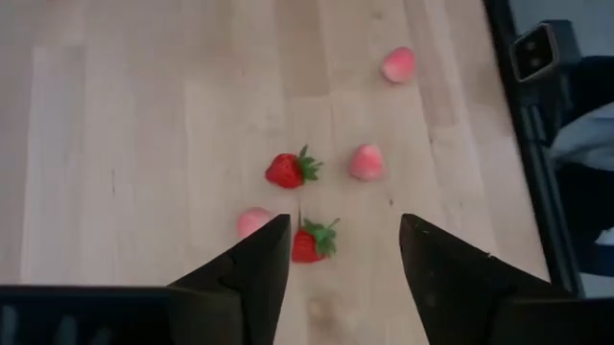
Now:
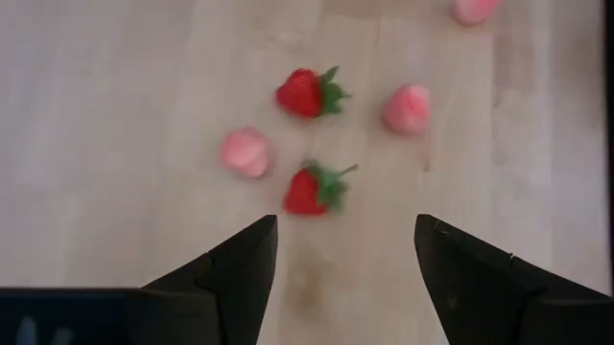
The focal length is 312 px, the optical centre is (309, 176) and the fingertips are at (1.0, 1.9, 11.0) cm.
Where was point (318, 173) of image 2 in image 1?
[312, 229]
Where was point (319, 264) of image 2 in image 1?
[328, 296]
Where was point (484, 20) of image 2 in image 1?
[409, 78]
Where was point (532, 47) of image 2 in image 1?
[449, 89]
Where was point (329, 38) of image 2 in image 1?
[295, 118]
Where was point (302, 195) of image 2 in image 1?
[304, 248]
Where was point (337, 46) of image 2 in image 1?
[302, 122]
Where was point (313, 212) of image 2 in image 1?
[315, 259]
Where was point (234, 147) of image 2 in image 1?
[246, 223]
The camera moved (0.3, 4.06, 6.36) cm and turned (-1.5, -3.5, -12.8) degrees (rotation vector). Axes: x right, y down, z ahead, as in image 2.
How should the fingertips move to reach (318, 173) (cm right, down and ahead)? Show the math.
Match in image 1: (312, 229)
Lens distortion: small
Corrected for the turn = (312, 229) rotated by (1.5, 3.5, 12.8) degrees = (320, 222)
Parallax in y = 222 - 173 = 49 px
Pixels from centre = 222 - 176 = 46 px
Depth = (focal length * move down - pixels from centre * move ahead) / parallax = (312 * 4.06 - 46 * 6.36) / 49 = (1266.72 - 292.56) / 49 = 974.16 / 49 = 19.9 cm
Right of the camera = (x - centre x) * depth / focal length = (318 - 309) * 19.9 / 312 = 0.6 cm
Down from the camera = (y - centre y) * depth / focal length = (173 - 176) * 19.9 / 312 = -0.2 cm
Offset = (right, down, depth) - fingertips = (0.6, -0.2, 19.9) - (1.0, 1.9, 11.0) = (-0.4, -2.1, 8.9) cm
Between the fingers? no
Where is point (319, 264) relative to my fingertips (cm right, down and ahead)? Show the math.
Match in image 1: (328, 296)
Lens distortion: small
Corrected for the turn = (328, 296) rotated by (1.5, 3.5, 12.8) degrees = (321, 290)
Parallax in y = 290 - 264 = 26 px
Pixels from centre = 290 - 176 = 114 px
Depth = (focal length * move down - pixels from centre * move ahead) / parallax = (312 * 4.06 - 114 * 6.36) / 26 = (1266.72 - 725.04) / 26 = 541.68 / 26 = 20.8 cm
Right of the camera = (x - centre x) * depth / focal length = (319 - 309) * 20.8 / 312 = 0.7 cm
Down from the camera = (y - centre y) * depth / focal length = (264 - 176) * 20.8 / 312 = 5.9 cm
Offset = (right, down, depth) - fingertips = (0.7, 5.9, 20.8) - (1.0, 1.9, 11.0) = (-0.3, 4.0, 9.8) cm
Between the fingers? no
